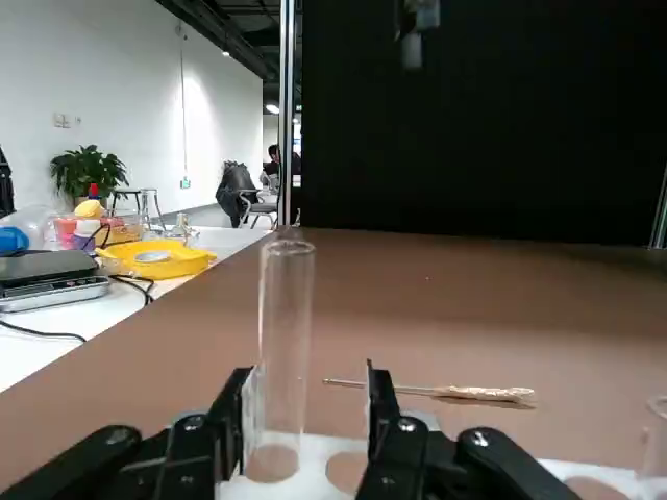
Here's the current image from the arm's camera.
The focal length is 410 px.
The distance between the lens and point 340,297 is 64.6 cm.
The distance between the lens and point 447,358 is 45.0 cm.
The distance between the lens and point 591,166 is 120.7 cm.
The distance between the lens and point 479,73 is 119.6 cm.
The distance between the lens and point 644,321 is 59.4 cm.
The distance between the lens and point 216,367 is 41.3 cm.
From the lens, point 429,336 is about 50.6 cm away.
